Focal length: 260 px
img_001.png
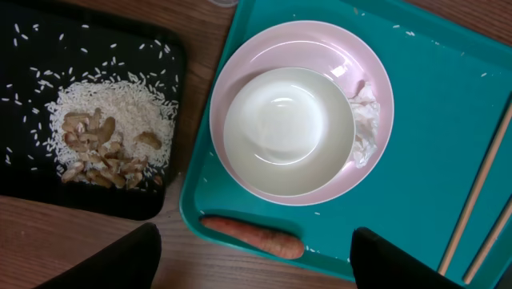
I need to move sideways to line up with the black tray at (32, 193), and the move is 9 inches to the left.
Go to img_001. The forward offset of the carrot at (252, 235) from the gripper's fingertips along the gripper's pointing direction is 6 inches.
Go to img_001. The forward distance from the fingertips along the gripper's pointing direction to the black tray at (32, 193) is 6 inches.
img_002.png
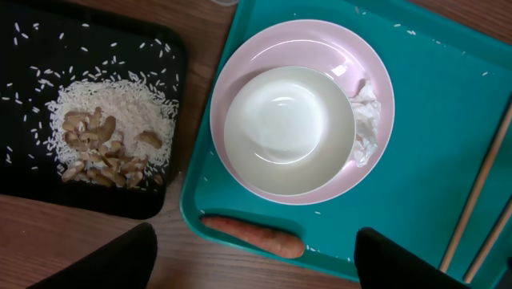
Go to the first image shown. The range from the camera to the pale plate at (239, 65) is 10 inches.
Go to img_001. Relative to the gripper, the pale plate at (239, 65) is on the left.
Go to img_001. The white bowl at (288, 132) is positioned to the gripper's right.
